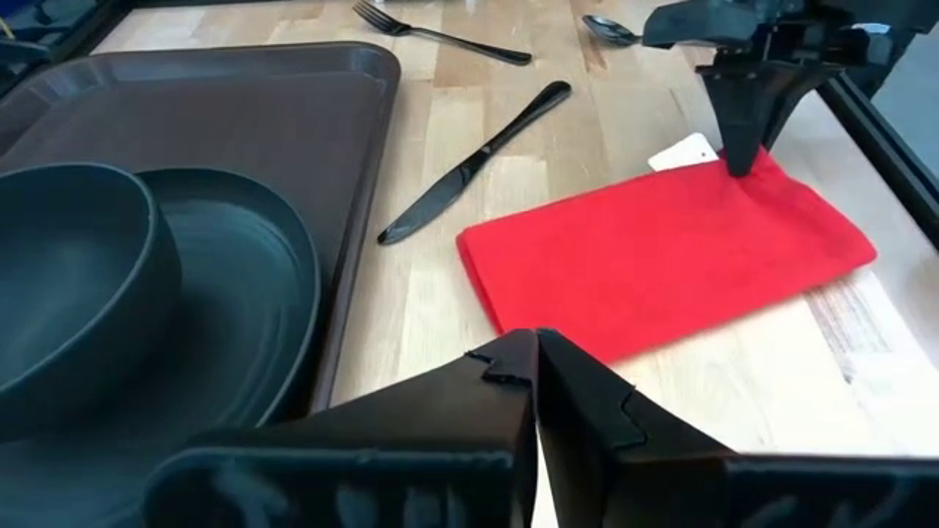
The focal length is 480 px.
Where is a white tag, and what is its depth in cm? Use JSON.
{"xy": [690, 153], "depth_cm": 35.8}
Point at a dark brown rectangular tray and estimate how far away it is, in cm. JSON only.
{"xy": [272, 112], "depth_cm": 41.8}
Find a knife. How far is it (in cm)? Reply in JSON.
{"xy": [445, 191], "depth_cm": 34.6}
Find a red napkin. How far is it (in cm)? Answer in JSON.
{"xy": [631, 264], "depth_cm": 29.5}
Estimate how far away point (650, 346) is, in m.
0.261
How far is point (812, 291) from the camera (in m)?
0.281
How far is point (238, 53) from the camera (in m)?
0.452
